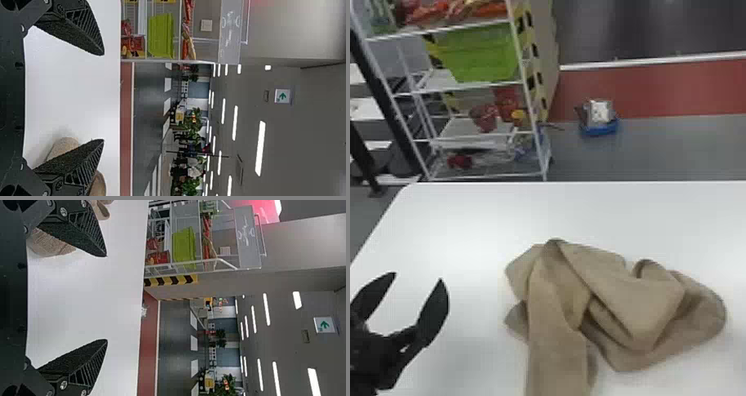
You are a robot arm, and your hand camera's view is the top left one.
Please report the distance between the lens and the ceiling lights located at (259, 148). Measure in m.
about 4.057 m
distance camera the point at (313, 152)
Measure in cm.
about 242.2 cm
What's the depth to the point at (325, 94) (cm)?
about 224.5 cm
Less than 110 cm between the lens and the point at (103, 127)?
yes
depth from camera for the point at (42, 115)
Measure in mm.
about 274 mm
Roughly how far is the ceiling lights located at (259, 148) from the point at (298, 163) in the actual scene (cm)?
about 136.8 cm
